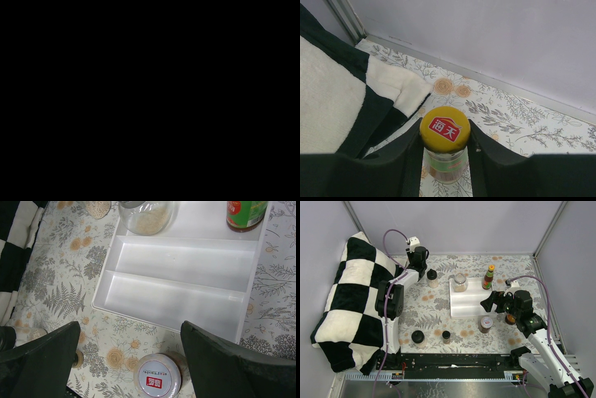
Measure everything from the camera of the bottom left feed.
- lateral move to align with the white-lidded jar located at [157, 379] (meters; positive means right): +0.036
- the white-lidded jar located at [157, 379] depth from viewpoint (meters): 0.222
